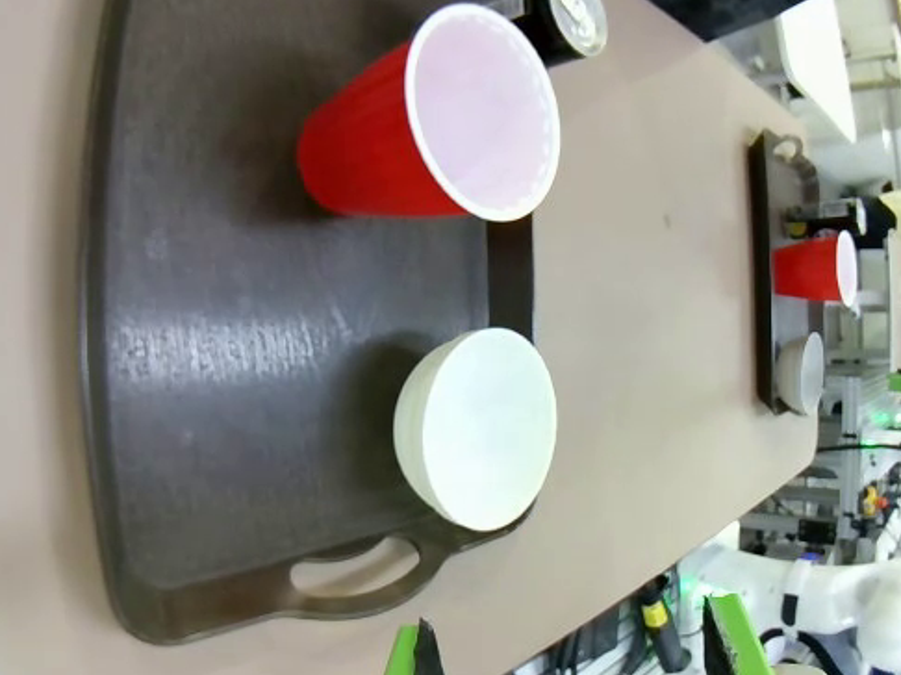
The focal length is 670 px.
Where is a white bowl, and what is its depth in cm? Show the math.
Location: (477, 429)
Edges: (475, 331), (475, 531)
Apparent span = 531 − 331 = 200 px
Actual span ≈ 11.2 cm
Depth = focal length × actual span / apparent span = 670 × 11.2 / 200 = 37.5 cm
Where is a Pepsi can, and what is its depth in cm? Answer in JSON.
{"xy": [564, 15], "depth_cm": 40.5}
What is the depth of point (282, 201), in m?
0.337
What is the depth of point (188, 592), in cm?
29.9
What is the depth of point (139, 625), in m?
0.263
